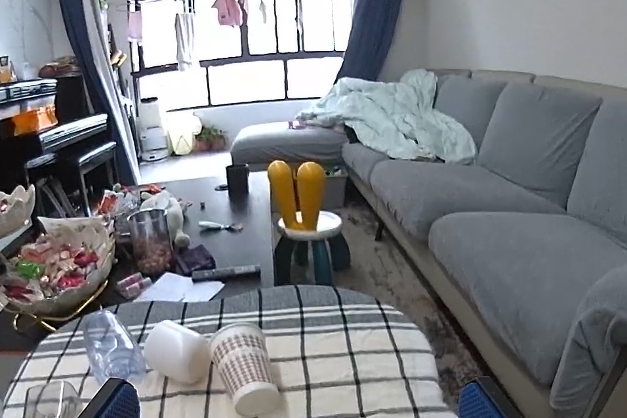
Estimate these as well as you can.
- Cropping away the half of the image with the white cup located at (174,348), which half would be kept, right or left?
= right
- Suppose the image is cut down the middle and the two halves trade places. Would the white cup located at (174,348) then sit in the right-hand half?
= yes
